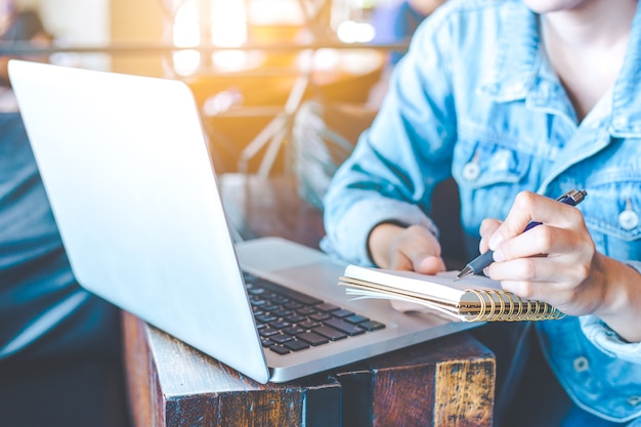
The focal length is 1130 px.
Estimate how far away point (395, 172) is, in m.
1.30
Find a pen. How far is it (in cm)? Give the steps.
Pixel: (488, 255)
Endpoints: (455, 280), (584, 189)
Size in the image = √((584 − 455)² + (280 − 189)²) = 158 px
Real size ≈ 12.8 cm
Distance = focal length × real size / size in the image = 1130 × 12.8 / 158 = 91.5 cm
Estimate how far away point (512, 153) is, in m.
1.23
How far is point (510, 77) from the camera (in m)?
1.23
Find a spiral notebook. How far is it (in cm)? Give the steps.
Pixel: (446, 294)
Endpoints: (340, 278), (563, 314)
Size in the image = √((563 − 340)² + (314 − 278)²) = 226 px
Real size ≈ 17.6 cm
Distance = focal length × real size / size in the image = 1130 × 17.6 / 226 = 88.0 cm
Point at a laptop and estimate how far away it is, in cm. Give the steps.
Pixel: (185, 231)
Endpoints: (9, 72), (349, 363)
Size in the image = √((349 − 9)² + (363 − 72)²) = 448 px
Real size ≈ 36.8 cm
Distance = focal length × real size / size in the image = 1130 × 36.8 / 448 = 92.8 cm
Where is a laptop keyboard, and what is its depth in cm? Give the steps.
Pixel: (300, 317)
Endpoints: (252, 306), (383, 328)
Size in the image = √((383 − 252)² + (328 − 306)²) = 133 px
Real size ≈ 11.4 cm
Distance = focal length × real size / size in the image = 1130 × 11.4 / 133 = 96.9 cm
